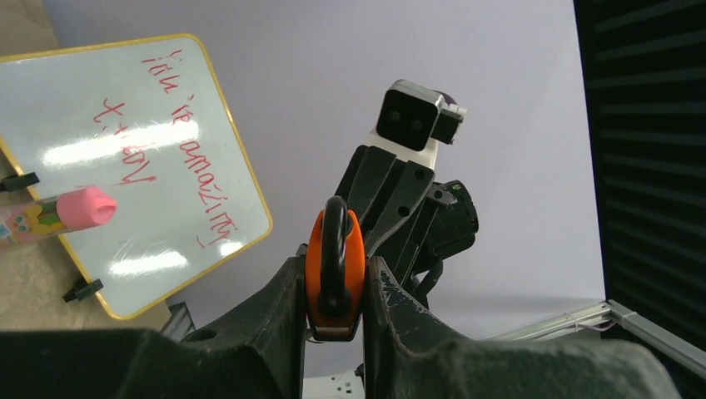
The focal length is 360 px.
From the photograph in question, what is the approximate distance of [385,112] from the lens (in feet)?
0.877

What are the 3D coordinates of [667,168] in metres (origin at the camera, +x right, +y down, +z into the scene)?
(1.642, -0.184, 1.879)

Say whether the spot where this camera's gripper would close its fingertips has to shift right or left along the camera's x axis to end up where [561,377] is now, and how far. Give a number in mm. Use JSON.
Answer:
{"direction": "right", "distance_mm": 25}

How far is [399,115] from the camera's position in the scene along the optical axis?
0.266m

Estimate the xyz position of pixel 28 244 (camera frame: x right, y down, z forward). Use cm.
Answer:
(-34.7, 4.4, 37.2)

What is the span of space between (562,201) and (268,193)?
0.628 m

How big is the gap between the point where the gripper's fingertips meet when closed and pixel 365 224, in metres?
0.074

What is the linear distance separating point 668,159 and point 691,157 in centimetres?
11.4

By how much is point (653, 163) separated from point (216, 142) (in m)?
2.311

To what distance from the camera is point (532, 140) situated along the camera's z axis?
0.741m

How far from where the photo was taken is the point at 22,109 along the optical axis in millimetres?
409

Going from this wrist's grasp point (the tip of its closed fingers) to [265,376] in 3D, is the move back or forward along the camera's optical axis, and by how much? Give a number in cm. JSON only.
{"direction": "back", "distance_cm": 8.1}

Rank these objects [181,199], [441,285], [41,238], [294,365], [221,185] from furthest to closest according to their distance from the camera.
[441,285]
[221,185]
[181,199]
[41,238]
[294,365]

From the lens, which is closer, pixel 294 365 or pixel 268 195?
pixel 294 365

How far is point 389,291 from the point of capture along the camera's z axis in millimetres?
101

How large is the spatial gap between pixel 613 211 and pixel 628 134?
0.528m

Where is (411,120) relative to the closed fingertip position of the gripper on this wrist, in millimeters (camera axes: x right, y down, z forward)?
(47, -86, 117)

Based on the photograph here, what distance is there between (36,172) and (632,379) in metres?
0.562

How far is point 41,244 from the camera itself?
440 millimetres

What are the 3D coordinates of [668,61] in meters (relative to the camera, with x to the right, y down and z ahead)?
(1.568, -0.715, 1.793)

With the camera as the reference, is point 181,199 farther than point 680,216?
No

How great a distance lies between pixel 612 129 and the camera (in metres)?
2.186

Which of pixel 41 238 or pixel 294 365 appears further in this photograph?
pixel 41 238

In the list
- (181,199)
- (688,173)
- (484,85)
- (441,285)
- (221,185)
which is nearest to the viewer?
(181,199)

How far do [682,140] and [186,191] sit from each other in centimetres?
229.0

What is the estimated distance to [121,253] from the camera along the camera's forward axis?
1.590 ft

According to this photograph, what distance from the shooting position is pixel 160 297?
0.522 metres
